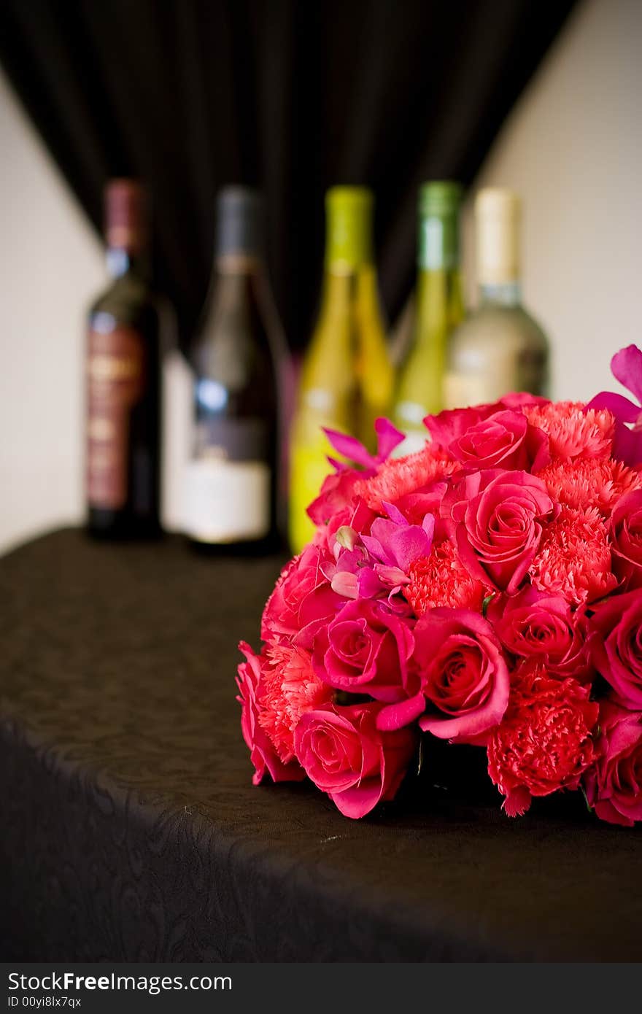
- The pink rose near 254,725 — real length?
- 7 centimeters
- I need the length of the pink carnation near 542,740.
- 6 centimeters
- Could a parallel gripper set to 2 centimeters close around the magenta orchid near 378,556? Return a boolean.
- false
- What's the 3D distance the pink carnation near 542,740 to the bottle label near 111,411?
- 72 centimeters
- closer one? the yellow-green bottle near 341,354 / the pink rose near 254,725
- the pink rose
